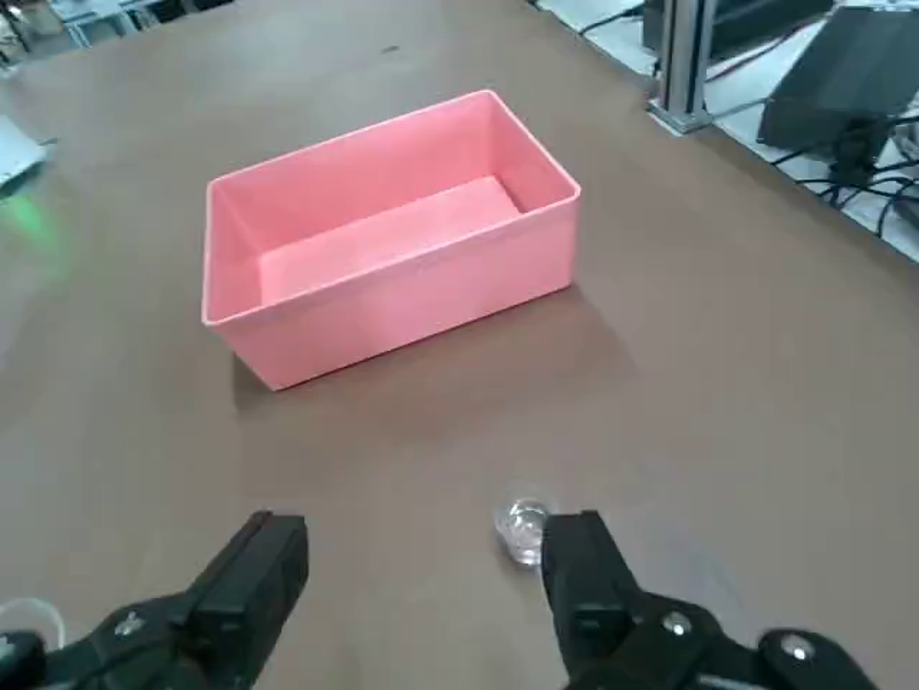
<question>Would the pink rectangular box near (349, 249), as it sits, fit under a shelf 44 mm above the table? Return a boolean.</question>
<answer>False</answer>
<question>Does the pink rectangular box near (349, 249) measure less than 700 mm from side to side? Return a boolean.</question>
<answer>True</answer>
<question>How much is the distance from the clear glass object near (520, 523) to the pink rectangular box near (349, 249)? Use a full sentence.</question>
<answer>Between the clear glass object near (520, 523) and the pink rectangular box near (349, 249), the distance is 379 mm.</answer>
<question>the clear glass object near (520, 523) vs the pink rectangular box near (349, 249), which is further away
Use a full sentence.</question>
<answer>Comparing the clear glass object near (520, 523) with the pink rectangular box near (349, 249), the object at greater depth is the pink rectangular box.</answer>
